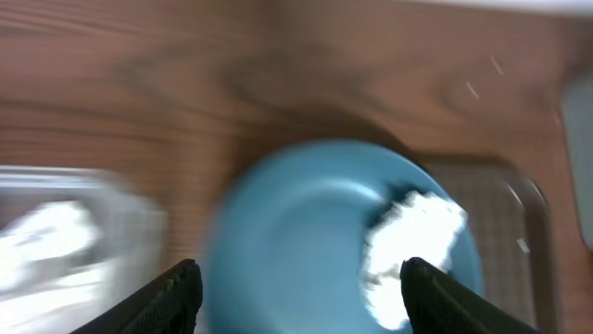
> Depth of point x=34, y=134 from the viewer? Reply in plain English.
It's about 238 mm away.
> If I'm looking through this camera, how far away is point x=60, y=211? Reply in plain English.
I'd estimate 221 mm.
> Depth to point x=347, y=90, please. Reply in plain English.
Close to 284 mm.
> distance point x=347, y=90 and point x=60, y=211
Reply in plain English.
The distance is about 254 mm.
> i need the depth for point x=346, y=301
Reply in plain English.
251 mm or so.
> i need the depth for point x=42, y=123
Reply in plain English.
Point x=42, y=123 sits about 240 mm away.
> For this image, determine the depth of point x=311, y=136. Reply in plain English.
Depth: 272 mm.
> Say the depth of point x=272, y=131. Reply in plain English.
Somewhere near 267 mm.
